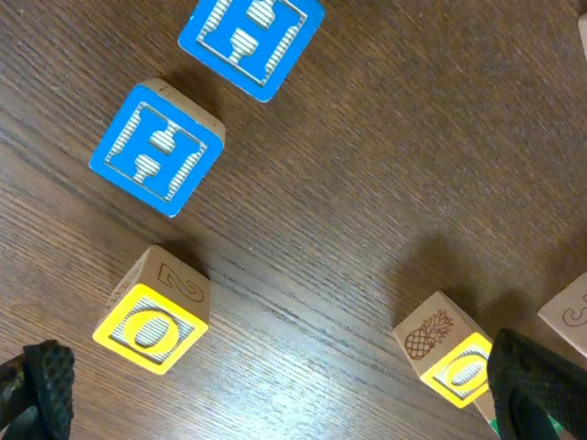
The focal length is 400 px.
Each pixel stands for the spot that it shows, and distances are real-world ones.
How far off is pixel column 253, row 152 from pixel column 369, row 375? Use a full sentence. Pixel column 253, row 152 lies at a distance from pixel column 369, row 375 of about 12.7 centimetres.
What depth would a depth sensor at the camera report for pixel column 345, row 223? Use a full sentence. The image puts pixel column 345, row 223 at a depth of 16.6 centimetres.
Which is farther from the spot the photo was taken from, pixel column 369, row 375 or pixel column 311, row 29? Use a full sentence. Of pixel column 369, row 375 and pixel column 311, row 29, the one farther from the camera is pixel column 369, row 375.
